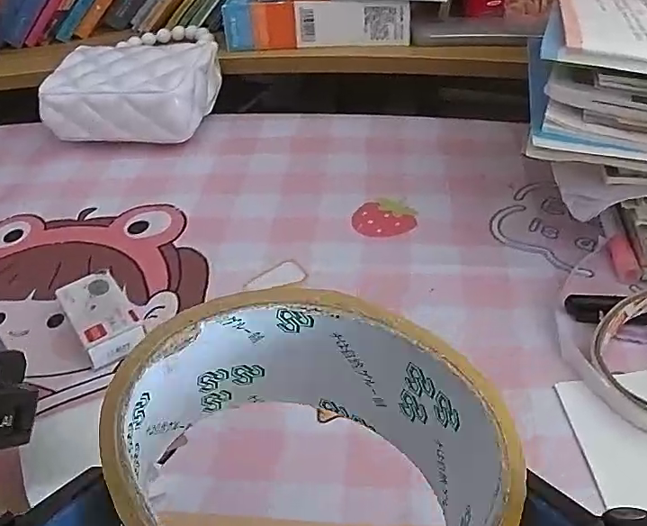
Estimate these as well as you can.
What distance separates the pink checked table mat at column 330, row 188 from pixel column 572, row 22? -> That's roughly 7.1 inches.
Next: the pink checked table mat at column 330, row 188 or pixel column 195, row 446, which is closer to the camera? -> The nearer one is pixel column 195, row 446.
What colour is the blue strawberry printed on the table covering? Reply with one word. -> Red
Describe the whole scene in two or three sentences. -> A large roll of tape with printing inside its core fills the front of the view, over a desk with a pink and white checked covering decorated with cartoon pictures. A white quilted bag and a small white box sit on the left, and a stack of books and papers is on the right. Along the back is a wooden shelf holding more books and boxes.
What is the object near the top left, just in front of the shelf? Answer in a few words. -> A white quilted bag
